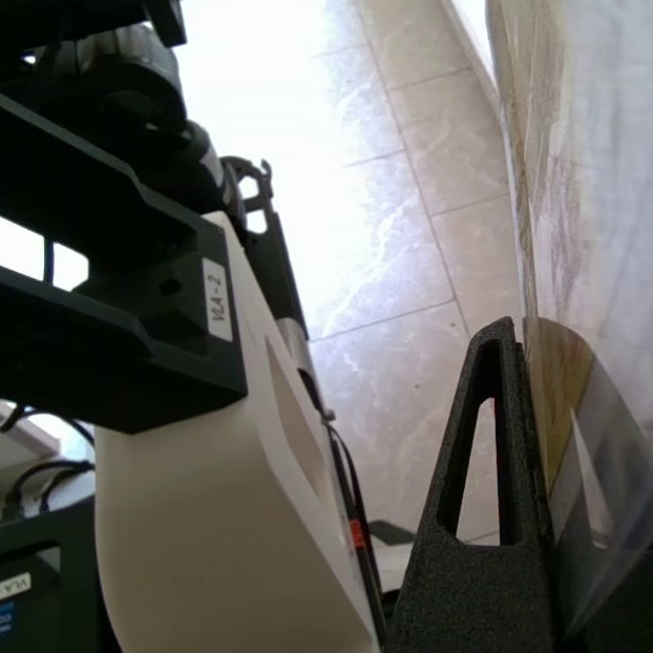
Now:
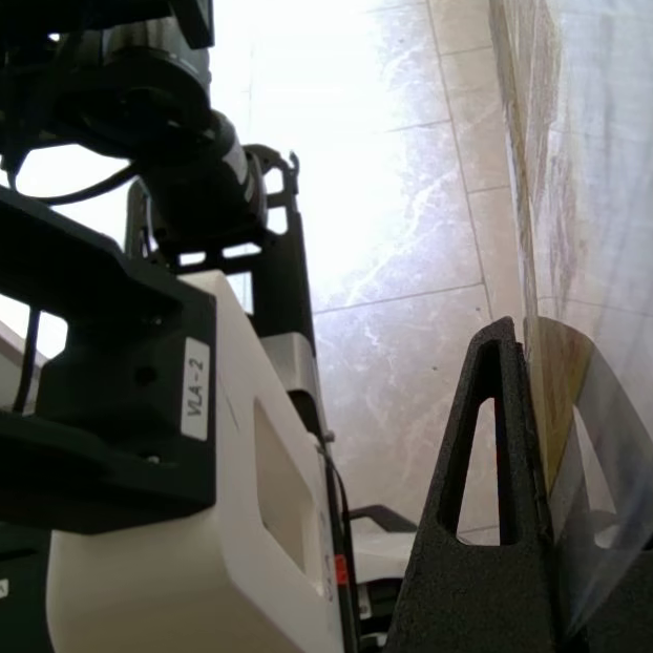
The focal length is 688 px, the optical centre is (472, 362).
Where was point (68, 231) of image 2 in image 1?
[85, 151]
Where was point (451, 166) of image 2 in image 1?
[411, 193]
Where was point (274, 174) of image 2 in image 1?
[248, 182]
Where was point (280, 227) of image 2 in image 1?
[260, 227]
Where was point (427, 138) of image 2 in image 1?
[384, 168]
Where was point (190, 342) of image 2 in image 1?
[206, 262]
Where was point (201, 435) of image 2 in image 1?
[227, 337]
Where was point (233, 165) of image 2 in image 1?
[210, 168]
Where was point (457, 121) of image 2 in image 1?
[411, 150]
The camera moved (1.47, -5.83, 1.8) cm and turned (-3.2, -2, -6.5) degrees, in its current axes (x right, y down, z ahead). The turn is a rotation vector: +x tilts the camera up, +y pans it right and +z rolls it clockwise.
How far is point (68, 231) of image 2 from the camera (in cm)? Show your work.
Match in image 1: (85, 151)
Lens distortion: small
Corrected for the turn = (85, 151) rotated by (3.2, 2, 6.5) degrees = (137, 71)
Shift in y = 71 − 231 = -160 px
Pixels from centre = 71 − 362 = -291 px
Depth = (focal length × move down − pixels from centre × move ahead) ÷ shift = (688 × (-5.83) − (-291) × 1.8) ÷ (-160) = (-4011.04 − (-523.8)) ÷ (-160) = -3487.24 ÷ (-160) = 21.8 cm
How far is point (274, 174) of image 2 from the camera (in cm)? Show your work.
Match in image 1: (248, 182)
Lens distortion: small
Corrected for the turn = (248, 182) rotated by (3.2, 2, 6.5) degrees = (295, 119)
Shift in y = 119 − 174 = -55 px
Pixels from centre = 119 − 362 = -243 px
Depth = (focal length × move down − pixels from centre × move ahead) ÷ shift = (688 × (-5.83) − (-243) × 1.8) ÷ (-55) = (-4011.04 − (-437.4)) ÷ (-55) = -3573.64 ÷ (-55) = 65.0 cm
